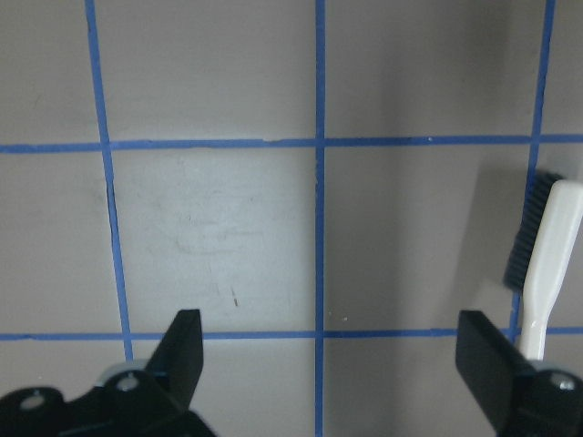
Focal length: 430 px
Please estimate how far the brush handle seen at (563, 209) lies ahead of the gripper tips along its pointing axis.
282 millimetres
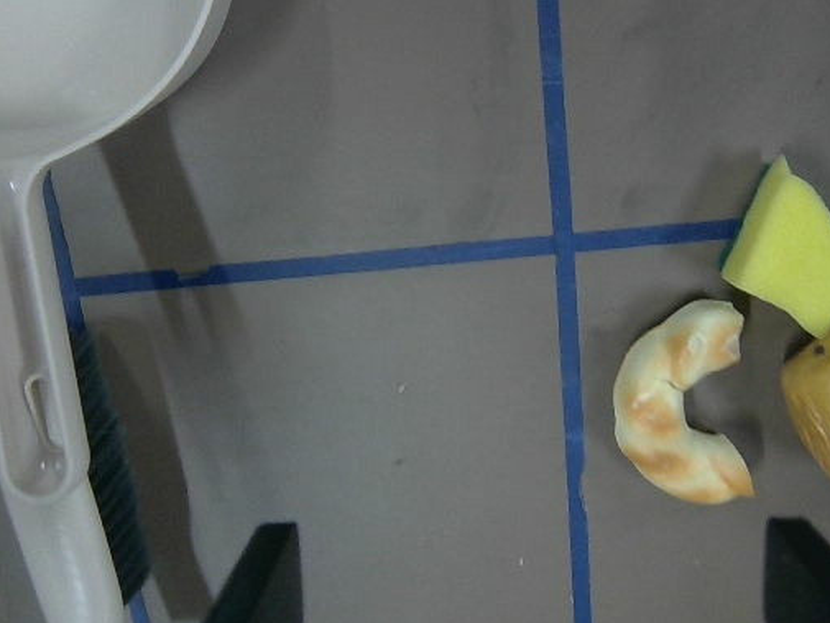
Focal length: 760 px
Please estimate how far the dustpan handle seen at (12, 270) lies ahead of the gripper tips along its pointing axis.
139 millimetres
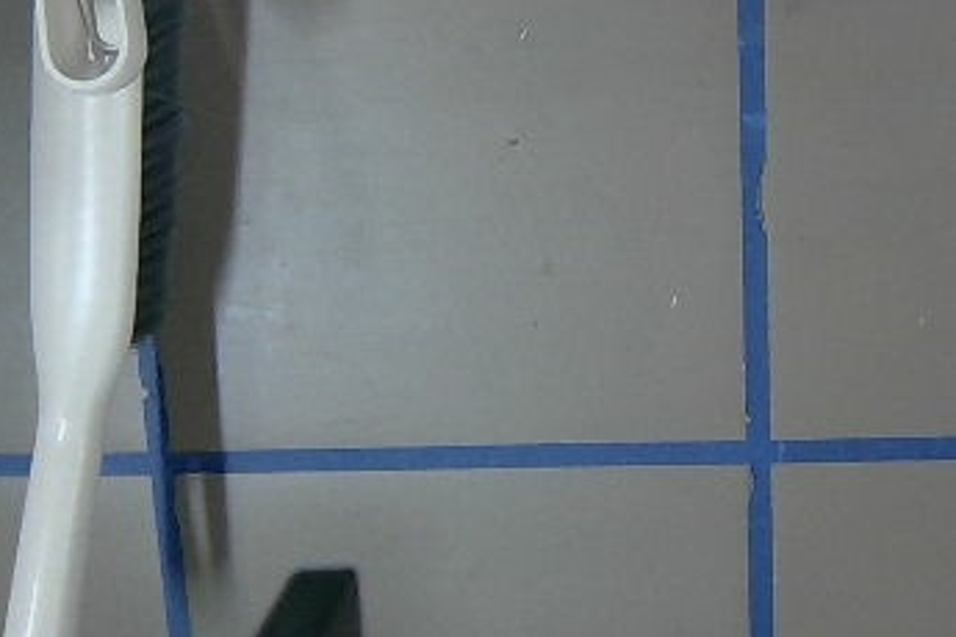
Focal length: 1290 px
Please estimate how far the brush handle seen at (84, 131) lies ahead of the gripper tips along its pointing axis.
285 millimetres
